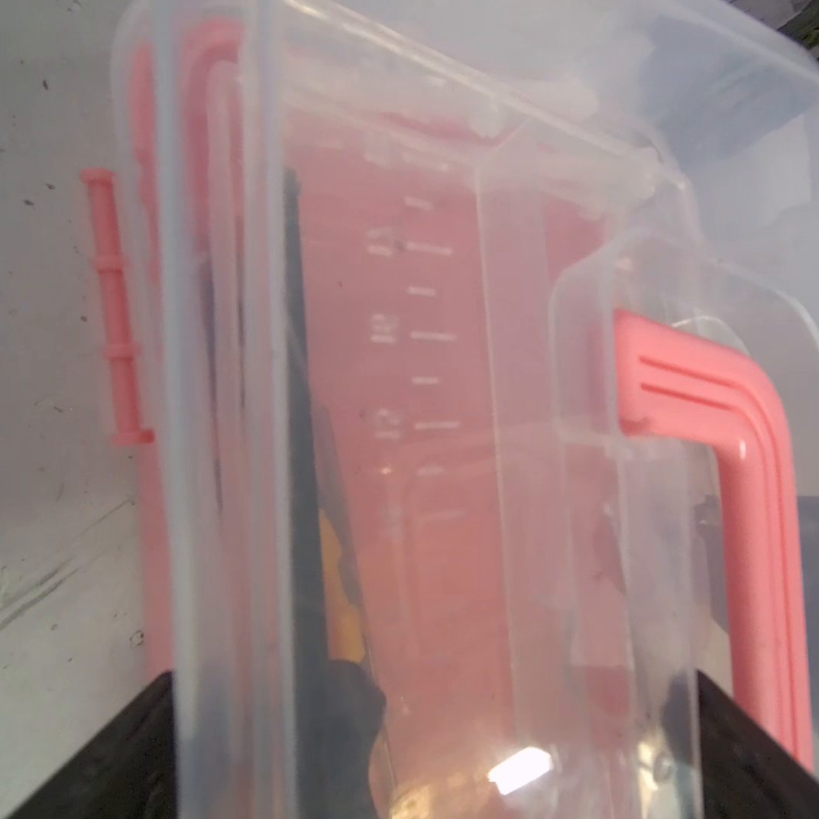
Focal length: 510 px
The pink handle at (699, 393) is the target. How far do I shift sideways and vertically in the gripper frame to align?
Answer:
To center the pink handle at (699, 393) on the tool axis, the gripper moves 4.7 centimetres to the right and 4.9 centimetres up.
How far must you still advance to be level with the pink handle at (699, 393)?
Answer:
2.2 centimetres more.
